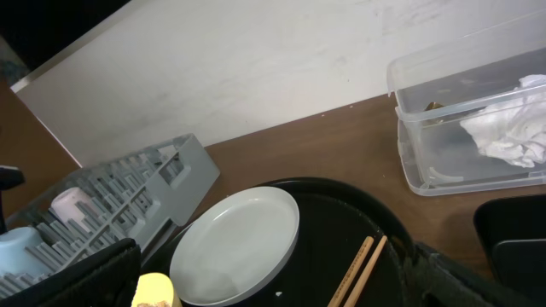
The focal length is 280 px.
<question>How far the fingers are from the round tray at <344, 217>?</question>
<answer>25.7 cm</answer>
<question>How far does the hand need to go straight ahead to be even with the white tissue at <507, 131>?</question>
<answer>17.6 cm</answer>
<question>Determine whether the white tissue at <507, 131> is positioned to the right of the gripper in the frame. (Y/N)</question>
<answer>Y</answer>
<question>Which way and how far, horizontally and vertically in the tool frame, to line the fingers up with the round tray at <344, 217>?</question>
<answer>right: 8.7 cm, down: 13.7 cm</answer>
